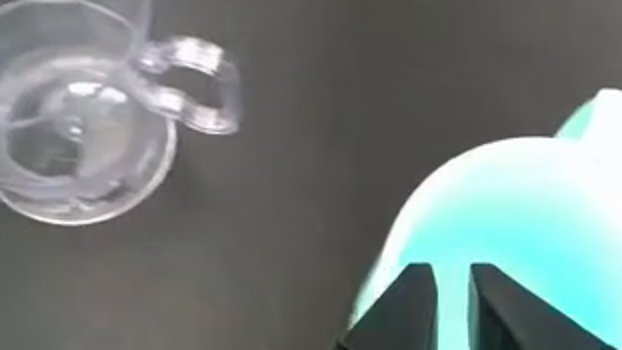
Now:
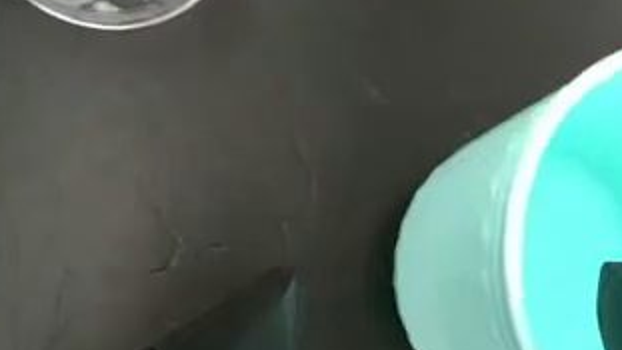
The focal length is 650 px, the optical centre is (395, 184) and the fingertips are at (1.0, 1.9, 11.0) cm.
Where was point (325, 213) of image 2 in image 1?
[289, 337]
